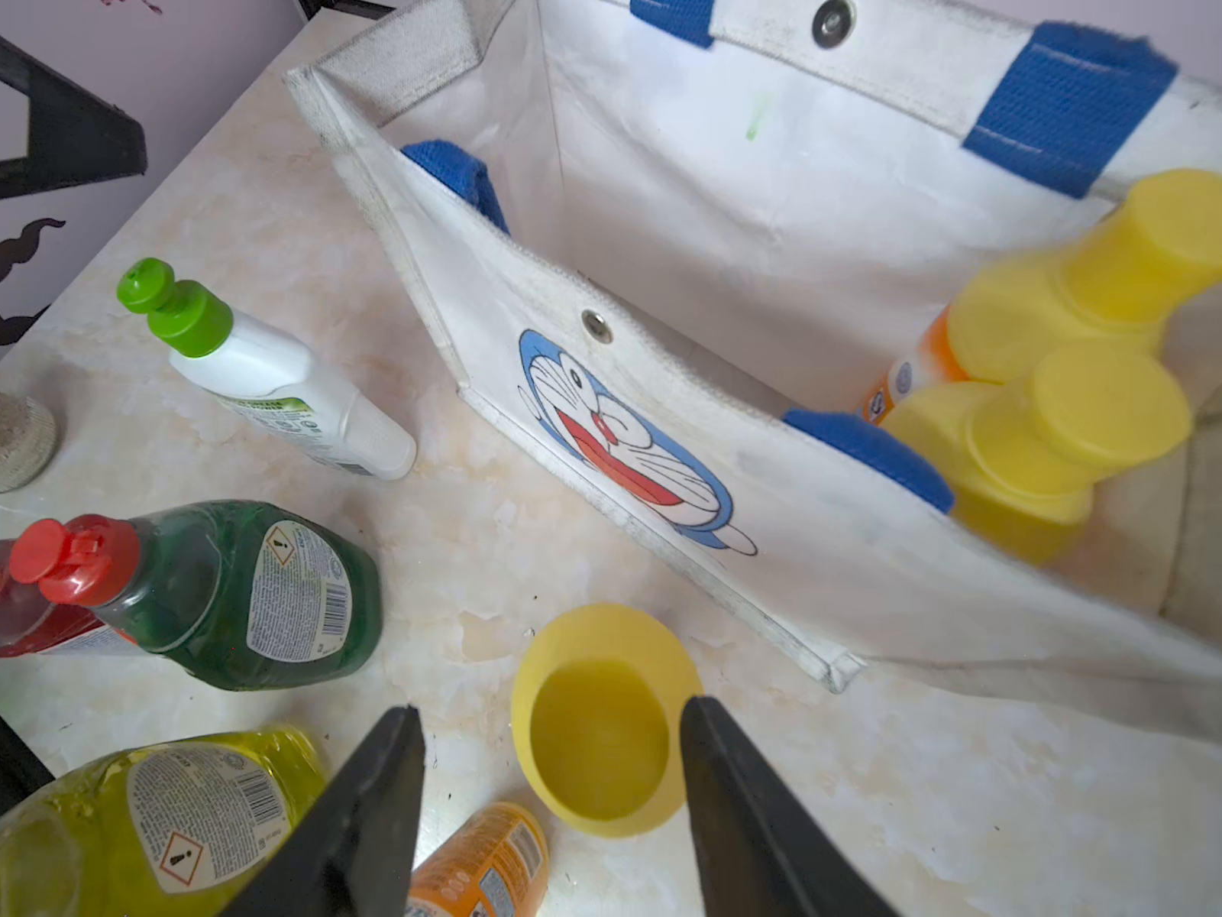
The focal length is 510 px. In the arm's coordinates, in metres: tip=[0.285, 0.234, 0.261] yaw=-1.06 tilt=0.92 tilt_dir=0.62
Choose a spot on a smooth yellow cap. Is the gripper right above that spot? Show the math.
Smooth yellow cap: pixel (1154, 243)
Where the gripper would land: (611, 717)
Offset right in the image ≈ 0.145 m
Offset up in the image ≈ 0.100 m
Image right, in the arm's axes = (cos(yaw), sin(yaw)) = (cos(-1.06), sin(-1.06)) = (0.489, -0.872)
Image up, in the arm's axes = (-sin(yaw), cos(yaw)) = (0.872, 0.489)
Move = offset right · image right + offset up · image up = 0.145 · (0.489, -0.872) + 0.100 · (0.872, 0.489) = (0.158, -0.078) m
Goal = tip + move = (0.285, 0.234) + (0.158, -0.078) = (0.443, 0.156) m
Distance to move = √(0.158² + (-0.078)²) = 0.176 m
Lined up (within 0.02 m)? 0.176 ≥ 0.02, so no
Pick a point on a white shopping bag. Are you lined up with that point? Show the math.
White shopping bag: pixel (751, 205)
Where the gripper would land: (611, 717)
Offset right in the image ≈ 0.084 m
Offset up in the image ≈ 0.211 m
Image right, in the arm's axes = (cos(yaw), sin(yaw)) = (cos(-1.06), sin(-1.06)) = (0.489, -0.872)
Image up, in the arm's axes = (-sin(yaw), cos(yaw)) = (0.872, 0.489)
Move = offset right · image right + offset up · image up = 0.084 · (0.489, -0.872) + 0.211 · (0.872, 0.489) = (0.225, 0.030) m
Goal = tip + move = (0.285, 0.234) + (0.225, 0.030) = (0.510, 0.264) m
Distance to move = √(0.225² + 0.030²) = 0.227 m
Lined up (within 0.02 m)? 0.227 ≥ 0.02, so no
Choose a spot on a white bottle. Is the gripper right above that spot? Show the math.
White bottle: pixel (237, 358)
Where the gripper would land: (611, 717)
Offset right in the image ≈ -0.170 m
Offset up in the image ≈ 0.148 m
Image right, in the arm's axes = (cos(yaw), sin(yaw)) = (cos(-1.06), sin(-1.06)) = (0.489, -0.872)
Image up, in the arm's axes = (-sin(yaw), cos(yaw)) = (0.872, 0.489)
Move = offset right · image right + offset up · image up = -0.170 · (0.489, -0.872) + 0.148 · (0.872, 0.489) = (0.046, 0.221) m
Goal = tip + move = (0.285, 0.234) + (0.046, 0.221) = (0.331, 0.455) m
Distance to move = √(0.046² + 0.221²) = 0.226 m
Lined up (within 0.02 m)? 0.226 ≥ 0.02, so no
